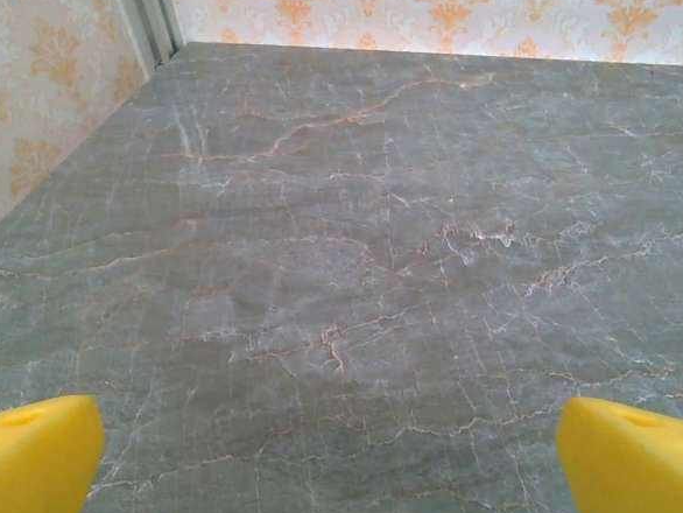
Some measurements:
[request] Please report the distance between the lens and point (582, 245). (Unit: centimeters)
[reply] Roughly 23.9 cm
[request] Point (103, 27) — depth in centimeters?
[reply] Roughly 40.4 cm
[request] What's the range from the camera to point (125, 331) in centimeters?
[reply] Roughly 21.5 cm
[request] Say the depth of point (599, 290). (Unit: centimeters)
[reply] Roughly 22.0 cm
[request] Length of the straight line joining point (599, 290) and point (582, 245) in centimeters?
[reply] Roughly 2.9 cm
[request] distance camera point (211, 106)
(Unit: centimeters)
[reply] Roughly 35.2 cm
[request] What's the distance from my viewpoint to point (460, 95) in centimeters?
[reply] Roughly 34.6 cm
